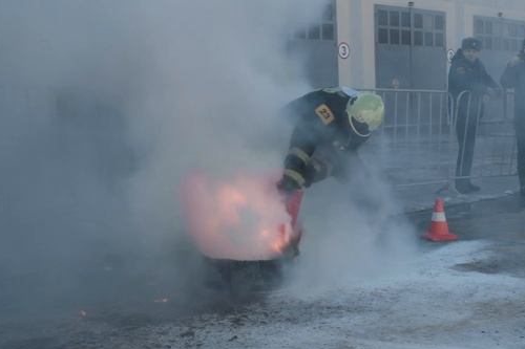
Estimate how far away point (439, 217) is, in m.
5.33
